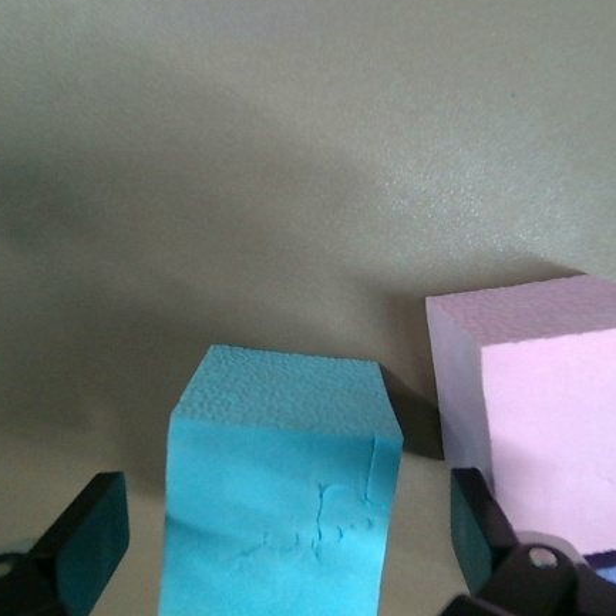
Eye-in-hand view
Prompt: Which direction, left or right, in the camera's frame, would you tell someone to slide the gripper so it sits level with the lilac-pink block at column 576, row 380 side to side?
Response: right

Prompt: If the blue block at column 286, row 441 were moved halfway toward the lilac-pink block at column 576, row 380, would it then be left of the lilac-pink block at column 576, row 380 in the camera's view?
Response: yes

